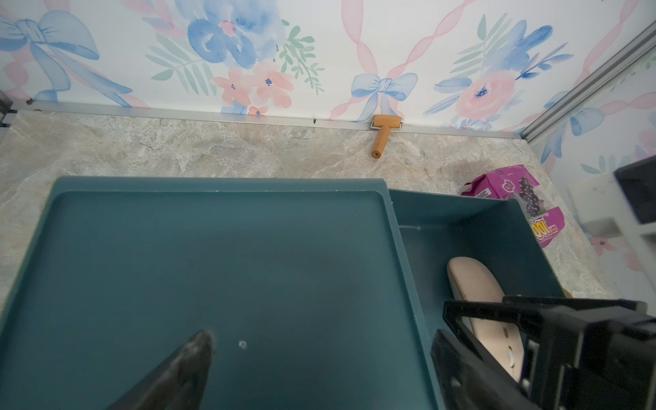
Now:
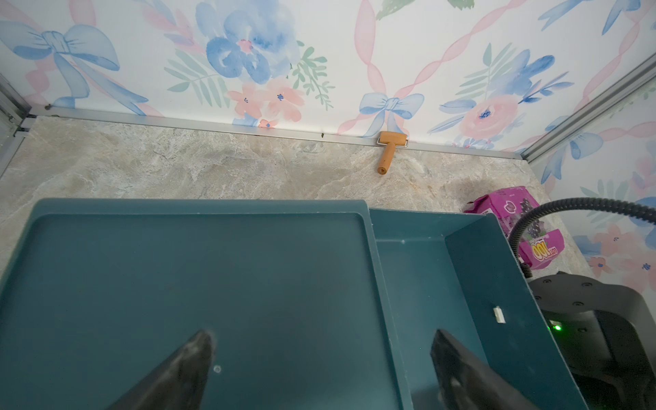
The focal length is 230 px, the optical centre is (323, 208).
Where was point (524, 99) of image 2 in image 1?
[521, 75]
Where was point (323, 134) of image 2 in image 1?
[315, 120]
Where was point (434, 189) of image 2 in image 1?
[430, 172]
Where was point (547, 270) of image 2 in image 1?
[548, 249]
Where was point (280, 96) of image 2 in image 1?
[268, 81]
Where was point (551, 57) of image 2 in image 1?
[549, 28]
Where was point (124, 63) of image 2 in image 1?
[103, 51]
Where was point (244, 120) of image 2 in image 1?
[233, 108]
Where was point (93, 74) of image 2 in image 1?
[72, 65]
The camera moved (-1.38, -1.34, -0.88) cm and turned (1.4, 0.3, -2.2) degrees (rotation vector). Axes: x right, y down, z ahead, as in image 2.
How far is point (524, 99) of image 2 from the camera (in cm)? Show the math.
Match in image 1: (521, 75)
Lens distortion: small, but non-square pixels can throw off triangulation
Estimated depth ≈ 53.4 cm
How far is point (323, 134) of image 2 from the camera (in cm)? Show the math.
Match in image 1: (315, 120)
Lens distortion: small
With the camera's turn undone = (315, 120) rotated by (-1.4, -0.3, 2.2) degrees = (317, 126)
Disparity in y = 126 − 134 = -8 px, too small to triangulate
Estimated depth ≈ 52.1 cm
